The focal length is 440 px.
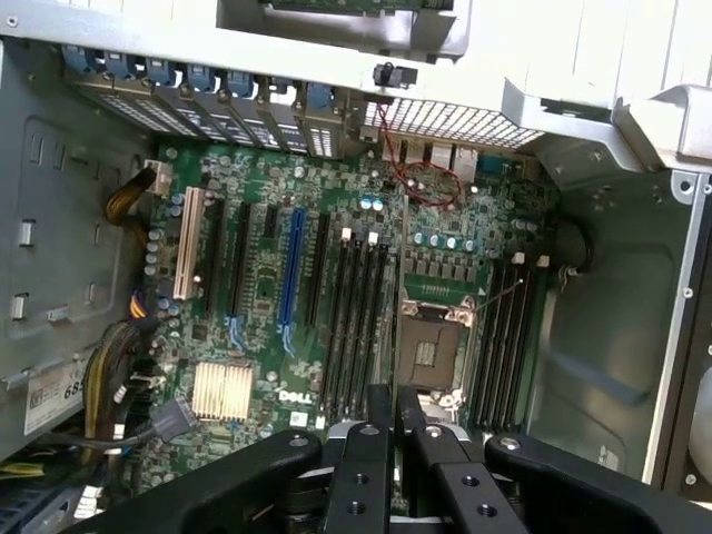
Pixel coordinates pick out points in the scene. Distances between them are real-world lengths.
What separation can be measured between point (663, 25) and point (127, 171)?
0.46 metres

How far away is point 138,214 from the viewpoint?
328 millimetres

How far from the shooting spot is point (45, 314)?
24.8 cm

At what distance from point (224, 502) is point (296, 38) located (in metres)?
0.36

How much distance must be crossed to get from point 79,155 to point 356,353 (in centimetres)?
23.4

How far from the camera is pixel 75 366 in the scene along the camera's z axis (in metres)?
0.29

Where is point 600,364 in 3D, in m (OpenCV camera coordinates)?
(0.158, 0.060, 0.280)

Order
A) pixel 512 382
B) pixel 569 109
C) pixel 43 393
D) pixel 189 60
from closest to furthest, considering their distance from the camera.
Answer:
pixel 189 60 → pixel 569 109 → pixel 43 393 → pixel 512 382

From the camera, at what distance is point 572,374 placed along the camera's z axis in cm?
31.3

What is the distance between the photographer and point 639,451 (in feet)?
0.76

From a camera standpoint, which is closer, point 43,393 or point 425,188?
point 43,393

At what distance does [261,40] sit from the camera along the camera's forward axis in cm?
19.3

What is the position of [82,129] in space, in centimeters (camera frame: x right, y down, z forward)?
(-16.1, -8.5, 25.7)

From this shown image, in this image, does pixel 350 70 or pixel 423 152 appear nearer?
pixel 350 70

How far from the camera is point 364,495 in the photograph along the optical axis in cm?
8.0

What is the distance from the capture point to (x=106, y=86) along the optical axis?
0.23 m

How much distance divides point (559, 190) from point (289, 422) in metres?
0.29

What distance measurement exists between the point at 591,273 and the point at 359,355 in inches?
7.15

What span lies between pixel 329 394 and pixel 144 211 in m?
0.20

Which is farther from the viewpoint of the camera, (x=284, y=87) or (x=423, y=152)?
(x=423, y=152)

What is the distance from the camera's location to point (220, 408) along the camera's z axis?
0.35 meters

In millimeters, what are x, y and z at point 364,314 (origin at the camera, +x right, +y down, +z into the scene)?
(7, 34, 352)

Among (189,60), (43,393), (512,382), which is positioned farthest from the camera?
(512,382)
